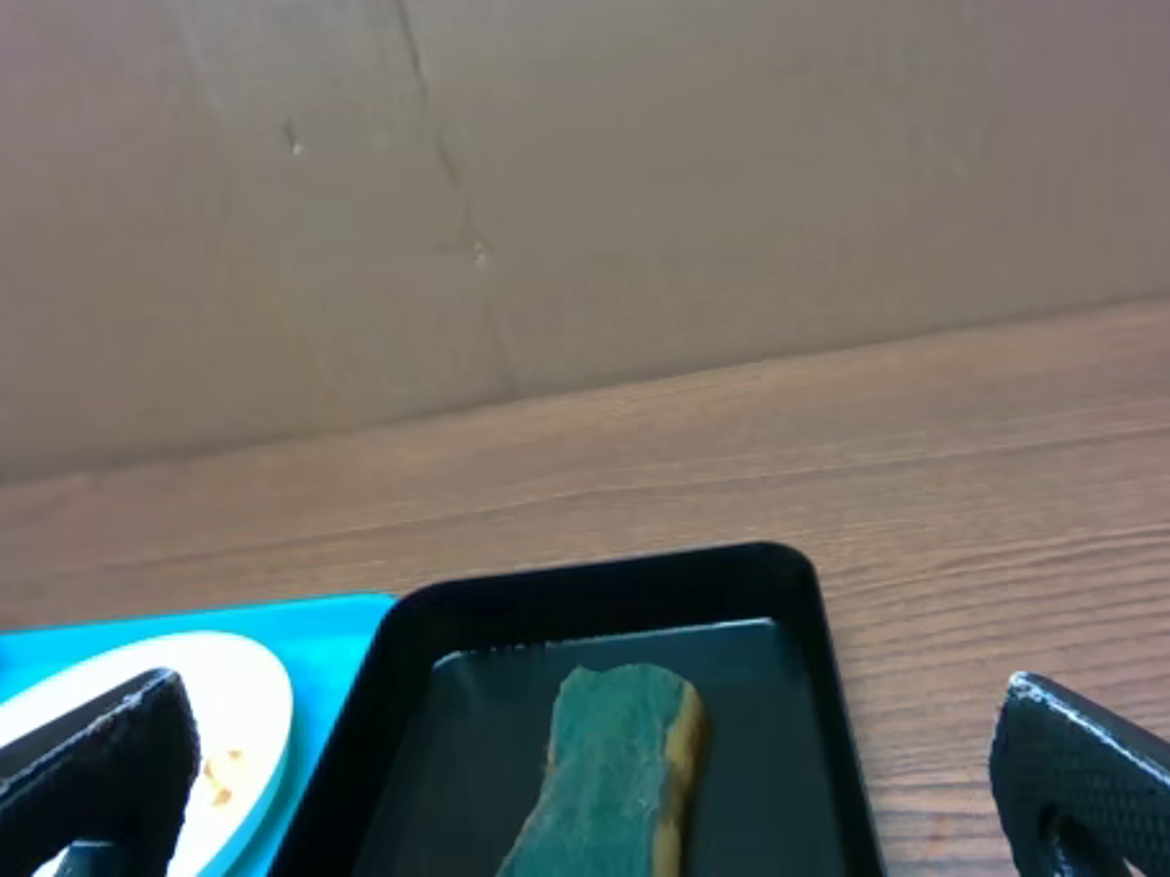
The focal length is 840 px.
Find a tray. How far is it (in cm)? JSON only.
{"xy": [423, 790], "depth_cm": 32.3}
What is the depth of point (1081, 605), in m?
0.338
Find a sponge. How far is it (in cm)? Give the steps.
Location: (628, 713)
Edge pixels: (548, 765), (689, 792)
Apparent size = √((689 - 548)² + (792 - 765)²) = 144 px
Physical size ≈ 4.9 cm
Depth = focal length · physical size / apparent size = 840 · 4.9 / 144 = 28.6 cm
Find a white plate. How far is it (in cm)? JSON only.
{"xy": [232, 675], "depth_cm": 38.4}
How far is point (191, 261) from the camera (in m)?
0.630
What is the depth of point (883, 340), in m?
0.608
